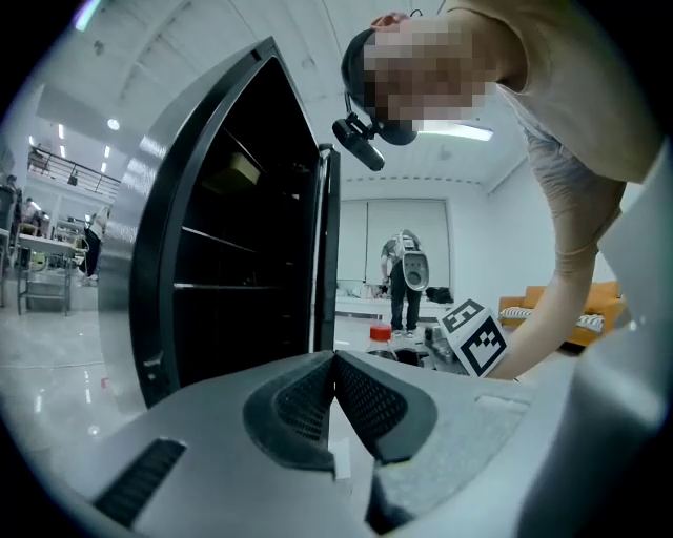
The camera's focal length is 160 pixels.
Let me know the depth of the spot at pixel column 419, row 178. 320.4 cm
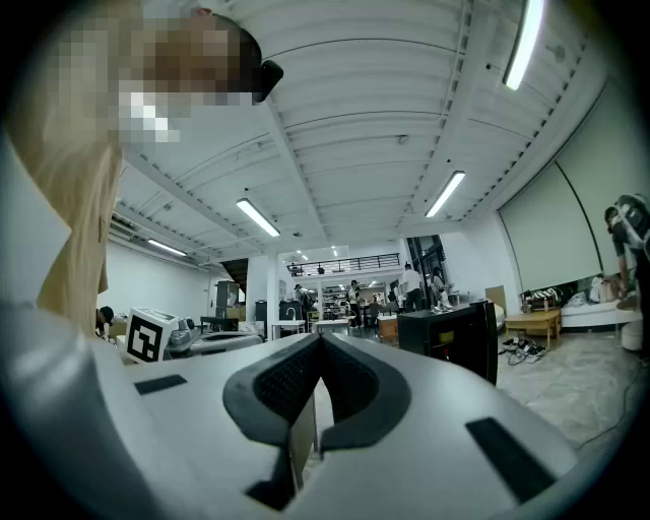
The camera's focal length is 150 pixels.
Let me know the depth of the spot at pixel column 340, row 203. 312.4 cm
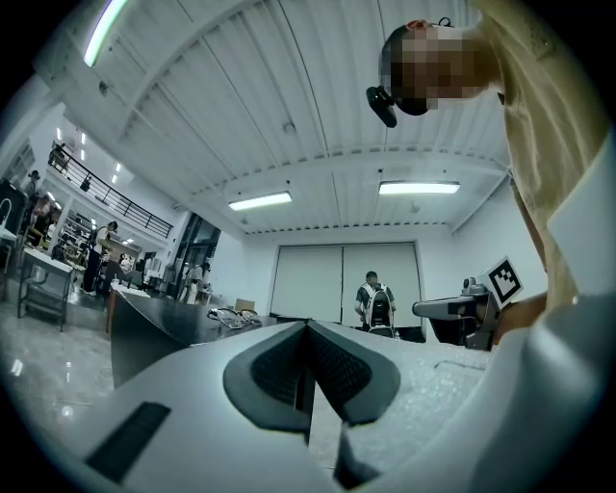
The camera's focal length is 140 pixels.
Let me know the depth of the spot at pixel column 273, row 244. 421.6 cm
